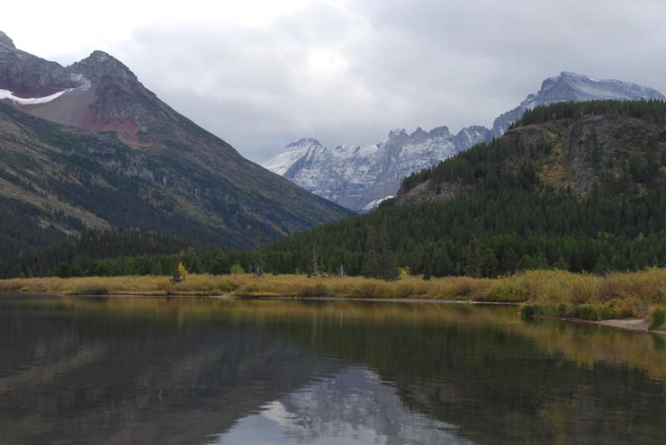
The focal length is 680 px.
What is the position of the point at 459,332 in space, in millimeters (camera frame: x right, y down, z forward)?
(10029, 8708, 53812)

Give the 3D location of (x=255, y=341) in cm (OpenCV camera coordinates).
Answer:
(-545, 832, 4750)

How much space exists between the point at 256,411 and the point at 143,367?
1251 cm

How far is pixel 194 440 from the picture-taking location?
67.4ft

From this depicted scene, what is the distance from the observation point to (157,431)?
2148 centimetres

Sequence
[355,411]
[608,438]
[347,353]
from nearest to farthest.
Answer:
1. [608,438]
2. [355,411]
3. [347,353]

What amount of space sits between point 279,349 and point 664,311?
105 ft

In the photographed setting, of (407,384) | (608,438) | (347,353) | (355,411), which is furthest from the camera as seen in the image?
(347,353)

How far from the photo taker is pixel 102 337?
164 ft

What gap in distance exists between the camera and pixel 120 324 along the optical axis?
60750mm

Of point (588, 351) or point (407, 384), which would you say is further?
point (588, 351)

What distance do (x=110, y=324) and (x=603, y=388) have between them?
45.5m

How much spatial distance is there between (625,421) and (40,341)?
39352 millimetres

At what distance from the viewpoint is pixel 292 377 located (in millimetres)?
32844

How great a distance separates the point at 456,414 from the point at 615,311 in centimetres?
4680

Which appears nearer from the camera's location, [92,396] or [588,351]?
[92,396]

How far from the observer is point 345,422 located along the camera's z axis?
23.4 m

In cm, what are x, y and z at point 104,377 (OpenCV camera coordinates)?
(-1085, 736, 3228)

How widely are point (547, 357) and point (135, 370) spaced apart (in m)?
22.8

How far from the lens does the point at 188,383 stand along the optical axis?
30406 millimetres

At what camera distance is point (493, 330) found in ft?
183

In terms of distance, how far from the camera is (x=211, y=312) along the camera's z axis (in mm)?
79250

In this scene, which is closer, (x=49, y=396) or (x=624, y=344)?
(x=49, y=396)
